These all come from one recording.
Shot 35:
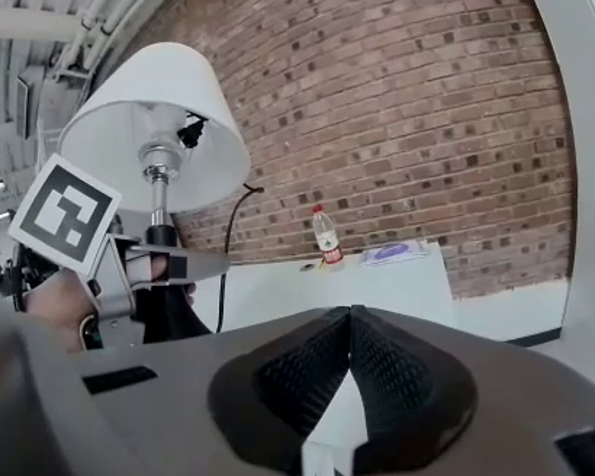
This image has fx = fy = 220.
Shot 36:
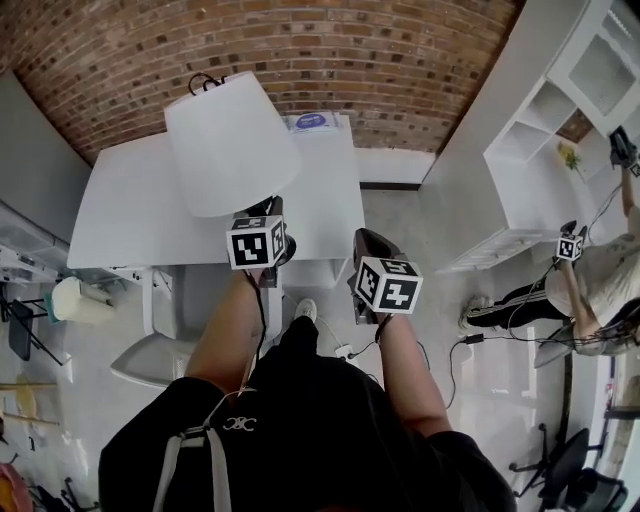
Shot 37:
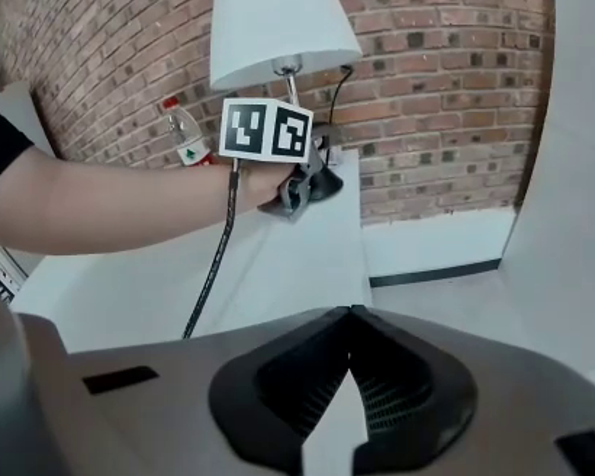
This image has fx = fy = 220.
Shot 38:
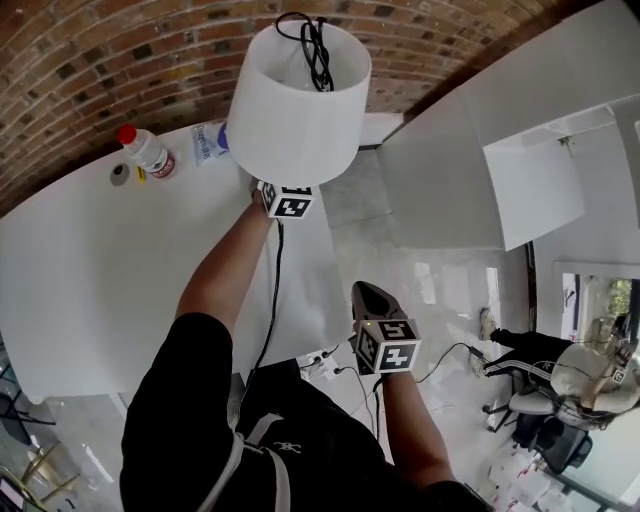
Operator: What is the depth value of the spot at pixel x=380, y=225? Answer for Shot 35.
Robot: Its depth is about 84.9 centimeters.
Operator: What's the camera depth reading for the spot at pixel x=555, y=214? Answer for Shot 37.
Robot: That's 37.6 centimeters.
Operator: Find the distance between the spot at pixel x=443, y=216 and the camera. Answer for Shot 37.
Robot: Roughly 71.5 centimeters.
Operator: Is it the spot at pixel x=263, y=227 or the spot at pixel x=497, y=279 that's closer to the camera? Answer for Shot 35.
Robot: The spot at pixel x=497, y=279, it seems.
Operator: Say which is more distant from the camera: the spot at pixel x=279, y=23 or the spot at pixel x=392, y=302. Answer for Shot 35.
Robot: It's the spot at pixel x=279, y=23.
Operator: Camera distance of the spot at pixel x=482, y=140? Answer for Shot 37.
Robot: About 47.6 centimeters from the camera.
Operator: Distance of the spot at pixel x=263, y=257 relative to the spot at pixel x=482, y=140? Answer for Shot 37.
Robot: Estimated: 70.6 centimeters.
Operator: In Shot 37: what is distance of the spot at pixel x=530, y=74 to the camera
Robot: Approximately 28.7 centimeters.
